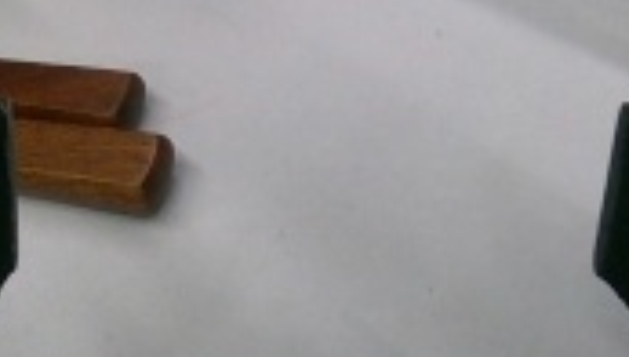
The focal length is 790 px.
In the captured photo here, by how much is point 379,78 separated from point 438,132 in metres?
0.02

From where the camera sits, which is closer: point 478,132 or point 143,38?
point 478,132

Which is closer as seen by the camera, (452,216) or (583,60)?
(452,216)

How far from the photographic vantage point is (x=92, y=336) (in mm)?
144

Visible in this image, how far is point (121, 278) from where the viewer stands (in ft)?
0.49

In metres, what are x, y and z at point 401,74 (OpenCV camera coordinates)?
(0.019, -0.023, 0.179)

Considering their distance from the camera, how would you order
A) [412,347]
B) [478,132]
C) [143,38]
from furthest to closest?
[143,38], [478,132], [412,347]

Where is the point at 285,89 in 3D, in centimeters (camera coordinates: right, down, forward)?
(-0.7, -2.0, 17.8)

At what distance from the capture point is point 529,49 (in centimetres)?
18.1

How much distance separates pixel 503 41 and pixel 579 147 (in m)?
0.03

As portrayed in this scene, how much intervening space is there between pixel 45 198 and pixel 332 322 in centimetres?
6.5

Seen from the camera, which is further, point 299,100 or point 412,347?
point 299,100

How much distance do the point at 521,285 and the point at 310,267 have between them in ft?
0.12

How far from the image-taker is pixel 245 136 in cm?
17.0

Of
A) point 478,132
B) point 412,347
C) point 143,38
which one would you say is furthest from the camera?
point 143,38

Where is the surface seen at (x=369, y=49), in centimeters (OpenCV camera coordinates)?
(1.2, -3.0, 18.4)

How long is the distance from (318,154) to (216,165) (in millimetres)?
21

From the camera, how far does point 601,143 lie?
165 mm

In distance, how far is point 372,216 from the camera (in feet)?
0.52

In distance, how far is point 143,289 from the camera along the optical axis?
149mm

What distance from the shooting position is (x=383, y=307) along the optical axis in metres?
0.15

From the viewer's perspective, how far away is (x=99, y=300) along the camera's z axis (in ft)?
0.48

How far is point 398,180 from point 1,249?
0.300 feet
